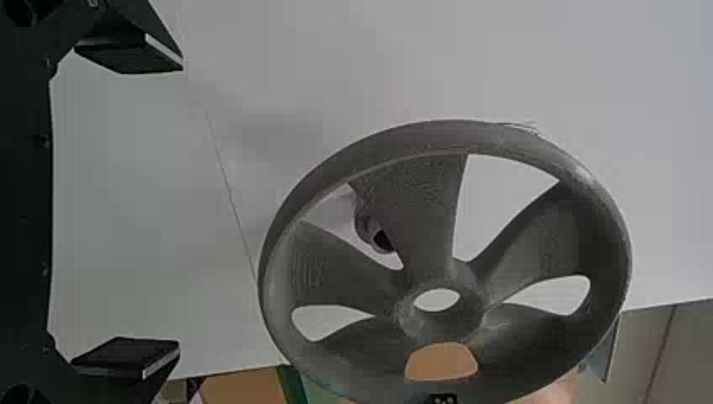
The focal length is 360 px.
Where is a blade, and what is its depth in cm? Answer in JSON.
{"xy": [337, 276], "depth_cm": 29.7}
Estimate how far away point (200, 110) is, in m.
0.447
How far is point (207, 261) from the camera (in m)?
0.537
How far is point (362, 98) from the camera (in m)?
0.454
